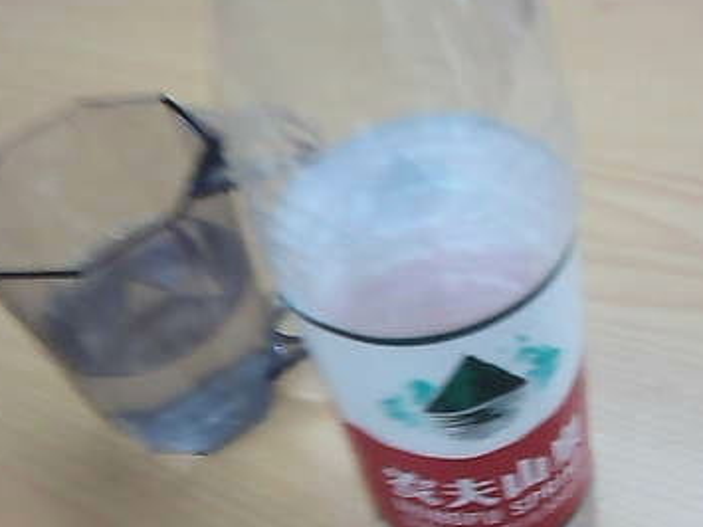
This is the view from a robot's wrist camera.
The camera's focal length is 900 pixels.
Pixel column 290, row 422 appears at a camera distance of 315 mm.
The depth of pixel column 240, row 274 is 275 mm.
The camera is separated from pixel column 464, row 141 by 148 mm.
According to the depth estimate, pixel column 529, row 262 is 160 mm from the camera.
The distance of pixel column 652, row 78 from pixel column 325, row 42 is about 295 mm.
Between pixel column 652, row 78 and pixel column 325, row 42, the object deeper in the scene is pixel column 652, row 78.
